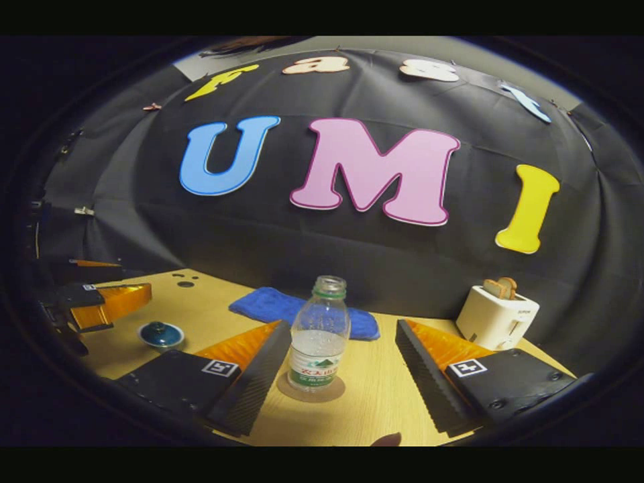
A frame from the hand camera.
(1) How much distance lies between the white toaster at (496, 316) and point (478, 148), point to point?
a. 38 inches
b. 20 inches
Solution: b. 20 inches
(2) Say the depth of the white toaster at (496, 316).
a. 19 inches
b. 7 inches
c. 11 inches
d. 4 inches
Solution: c. 11 inches
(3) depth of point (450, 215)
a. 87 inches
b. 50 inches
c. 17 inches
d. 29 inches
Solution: c. 17 inches
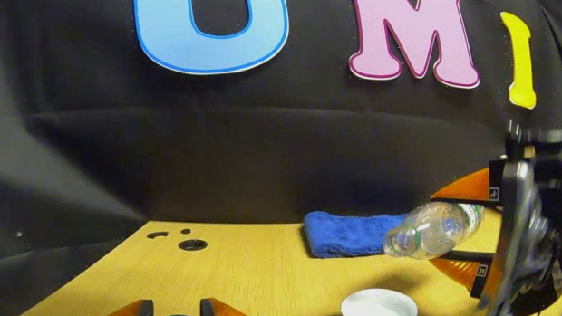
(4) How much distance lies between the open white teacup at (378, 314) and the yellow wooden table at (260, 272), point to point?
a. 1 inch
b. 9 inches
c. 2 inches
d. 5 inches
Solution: b. 9 inches
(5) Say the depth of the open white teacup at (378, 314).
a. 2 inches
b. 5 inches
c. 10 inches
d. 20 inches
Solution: c. 10 inches
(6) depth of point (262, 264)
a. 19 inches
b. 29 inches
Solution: a. 19 inches
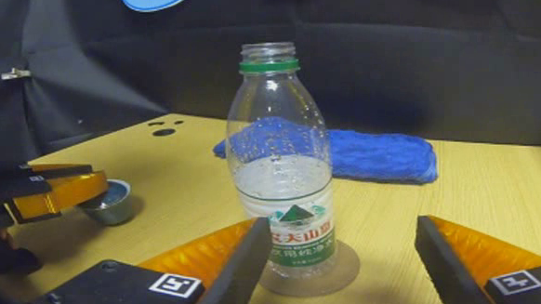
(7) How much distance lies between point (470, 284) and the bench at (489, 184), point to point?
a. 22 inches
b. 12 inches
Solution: b. 12 inches
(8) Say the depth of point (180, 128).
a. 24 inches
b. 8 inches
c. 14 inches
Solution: a. 24 inches
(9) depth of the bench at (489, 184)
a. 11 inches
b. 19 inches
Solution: a. 11 inches
